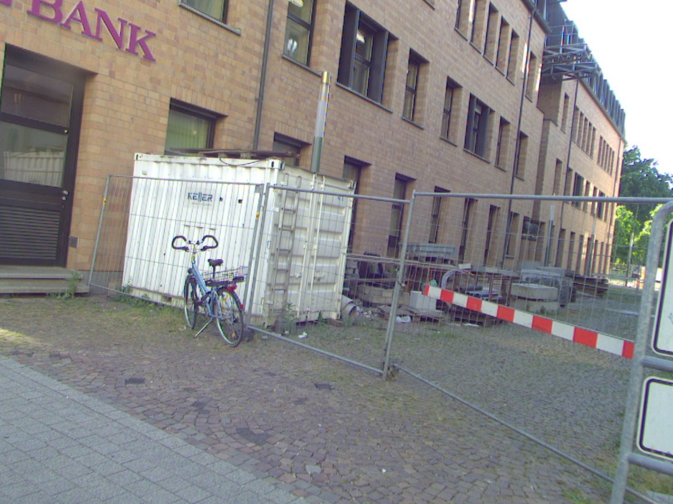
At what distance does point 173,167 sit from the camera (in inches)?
362

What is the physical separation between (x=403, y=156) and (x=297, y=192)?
1180cm

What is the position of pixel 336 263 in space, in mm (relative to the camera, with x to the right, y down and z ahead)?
(2, 180, 10011)

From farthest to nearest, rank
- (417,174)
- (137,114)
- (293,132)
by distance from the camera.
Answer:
(417,174)
(293,132)
(137,114)

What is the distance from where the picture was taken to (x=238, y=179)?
28.0ft

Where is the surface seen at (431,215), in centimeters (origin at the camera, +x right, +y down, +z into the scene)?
(332, -124, 2069)

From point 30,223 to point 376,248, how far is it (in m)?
10.5

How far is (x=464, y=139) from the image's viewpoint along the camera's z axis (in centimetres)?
2249

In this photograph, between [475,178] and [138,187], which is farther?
[475,178]

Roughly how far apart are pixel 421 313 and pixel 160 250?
5.00m

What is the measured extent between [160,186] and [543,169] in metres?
27.6

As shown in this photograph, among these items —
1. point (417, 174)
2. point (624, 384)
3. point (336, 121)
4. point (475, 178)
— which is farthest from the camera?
point (475, 178)

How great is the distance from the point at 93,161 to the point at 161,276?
7.22 feet

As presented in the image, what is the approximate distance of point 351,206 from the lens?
10.0 m

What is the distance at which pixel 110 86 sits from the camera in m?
9.67

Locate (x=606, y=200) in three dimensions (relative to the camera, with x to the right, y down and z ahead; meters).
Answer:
(23.05, -4.24, 50.84)

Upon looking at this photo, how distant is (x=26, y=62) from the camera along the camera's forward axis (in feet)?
29.0

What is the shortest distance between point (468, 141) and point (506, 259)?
7554mm

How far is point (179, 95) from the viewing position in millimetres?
10821

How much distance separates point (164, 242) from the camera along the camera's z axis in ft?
30.2

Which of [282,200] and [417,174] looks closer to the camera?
[282,200]

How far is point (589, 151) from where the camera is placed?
4189cm

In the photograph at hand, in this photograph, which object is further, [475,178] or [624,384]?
[475,178]
